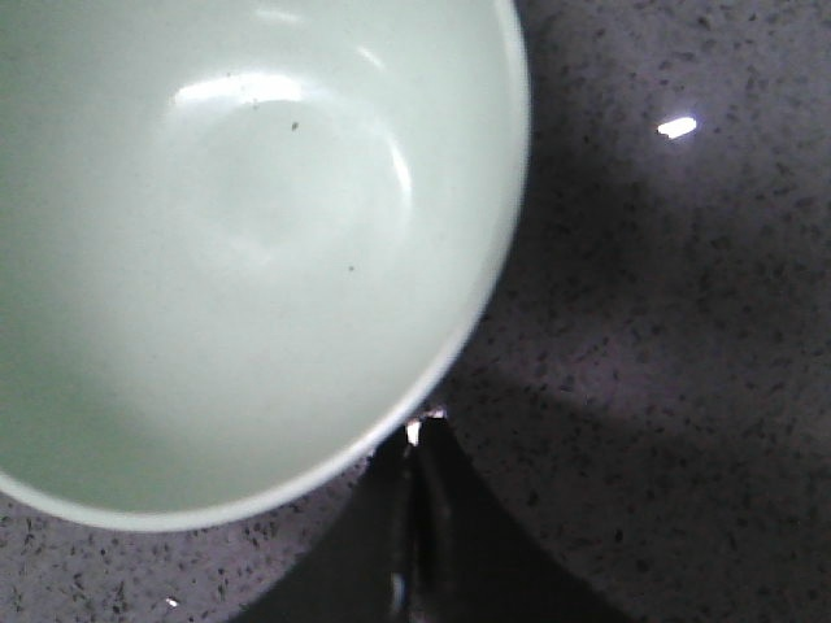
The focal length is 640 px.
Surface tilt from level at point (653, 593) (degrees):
0 deg
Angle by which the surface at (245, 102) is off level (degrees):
11 deg
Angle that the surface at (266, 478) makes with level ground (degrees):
72 deg
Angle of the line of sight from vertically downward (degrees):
12 deg
